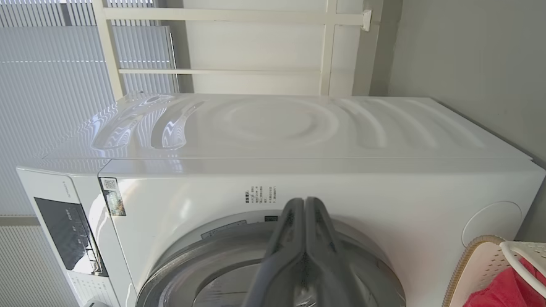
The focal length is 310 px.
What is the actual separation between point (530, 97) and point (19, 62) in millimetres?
1540

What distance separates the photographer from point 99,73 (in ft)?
3.832

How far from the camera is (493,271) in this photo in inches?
17.33

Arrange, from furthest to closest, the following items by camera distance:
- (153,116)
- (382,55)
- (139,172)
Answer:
(382,55) → (153,116) → (139,172)

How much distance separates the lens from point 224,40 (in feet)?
3.690

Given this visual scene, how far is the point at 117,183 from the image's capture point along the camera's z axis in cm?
42.1

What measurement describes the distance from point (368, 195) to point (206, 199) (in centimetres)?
23.5

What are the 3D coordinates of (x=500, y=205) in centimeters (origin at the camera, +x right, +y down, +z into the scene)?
(35.8, 8.2, 44.1)

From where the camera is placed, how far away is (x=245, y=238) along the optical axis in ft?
1.372

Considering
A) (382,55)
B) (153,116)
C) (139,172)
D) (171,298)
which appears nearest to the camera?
(139,172)

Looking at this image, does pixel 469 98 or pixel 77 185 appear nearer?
pixel 77 185

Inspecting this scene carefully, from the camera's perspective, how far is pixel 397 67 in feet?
3.273

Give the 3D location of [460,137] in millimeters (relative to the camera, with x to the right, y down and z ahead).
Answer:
(328, -27, 500)

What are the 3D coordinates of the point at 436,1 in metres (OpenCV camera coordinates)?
(0.432, -0.401, 0.760)

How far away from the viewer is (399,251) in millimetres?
490

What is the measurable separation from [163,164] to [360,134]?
1.001 feet

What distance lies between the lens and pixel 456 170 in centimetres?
41.8

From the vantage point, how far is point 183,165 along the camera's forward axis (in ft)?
1.423

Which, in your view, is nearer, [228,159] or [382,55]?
[228,159]

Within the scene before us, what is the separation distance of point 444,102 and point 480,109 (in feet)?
0.436

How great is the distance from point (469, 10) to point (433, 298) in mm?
615

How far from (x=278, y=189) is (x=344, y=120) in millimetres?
184
